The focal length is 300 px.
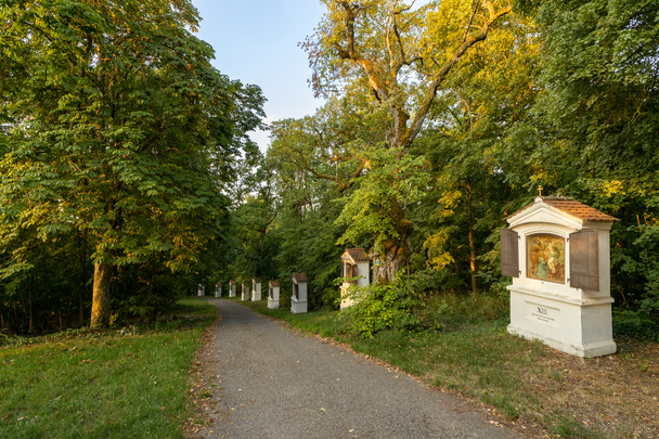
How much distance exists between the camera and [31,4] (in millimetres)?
5797

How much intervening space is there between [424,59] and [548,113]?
543 centimetres

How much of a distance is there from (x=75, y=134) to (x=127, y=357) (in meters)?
5.31

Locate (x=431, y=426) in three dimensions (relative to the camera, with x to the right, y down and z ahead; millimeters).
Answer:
(1266, 2559, 3695)

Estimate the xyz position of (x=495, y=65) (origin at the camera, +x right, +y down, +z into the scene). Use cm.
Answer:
(593, -548, 1065)

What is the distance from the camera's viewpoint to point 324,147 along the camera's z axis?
46.3ft

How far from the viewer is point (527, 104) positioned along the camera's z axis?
33.6 feet

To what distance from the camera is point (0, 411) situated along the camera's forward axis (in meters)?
3.97

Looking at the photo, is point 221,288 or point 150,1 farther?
point 221,288

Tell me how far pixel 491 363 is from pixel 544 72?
6.36m

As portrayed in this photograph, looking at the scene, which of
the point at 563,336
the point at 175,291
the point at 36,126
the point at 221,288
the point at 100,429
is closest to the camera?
the point at 100,429

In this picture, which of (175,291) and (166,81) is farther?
(175,291)

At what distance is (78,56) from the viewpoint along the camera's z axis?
7.84m

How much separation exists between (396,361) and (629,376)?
3.68 meters

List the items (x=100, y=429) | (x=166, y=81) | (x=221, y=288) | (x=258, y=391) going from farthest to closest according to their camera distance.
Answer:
(x=221, y=288) → (x=166, y=81) → (x=258, y=391) → (x=100, y=429)

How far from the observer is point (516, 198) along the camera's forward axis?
10641 mm

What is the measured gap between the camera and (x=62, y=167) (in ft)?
24.2

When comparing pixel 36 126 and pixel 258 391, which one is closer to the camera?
pixel 258 391

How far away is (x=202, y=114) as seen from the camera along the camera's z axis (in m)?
9.45

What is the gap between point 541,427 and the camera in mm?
3594

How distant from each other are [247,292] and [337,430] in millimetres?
26415

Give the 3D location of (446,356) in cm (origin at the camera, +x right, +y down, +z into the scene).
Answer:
(234, 274, 600)

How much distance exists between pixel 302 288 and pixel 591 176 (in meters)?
12.7
